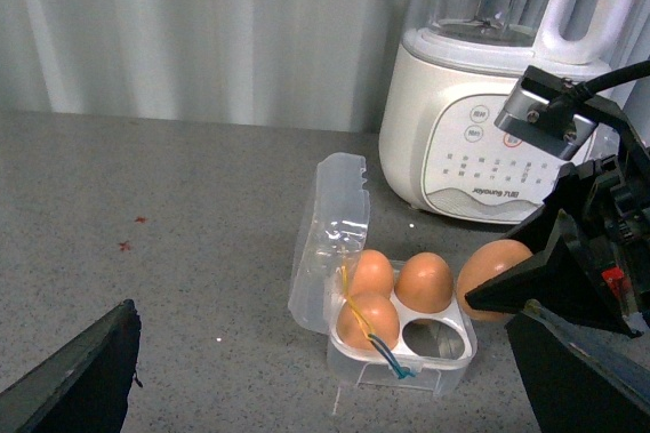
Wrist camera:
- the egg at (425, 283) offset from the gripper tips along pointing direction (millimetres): 179
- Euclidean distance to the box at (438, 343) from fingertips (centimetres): 24.2
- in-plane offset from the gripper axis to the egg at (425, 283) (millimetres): right by 91, then down by 130
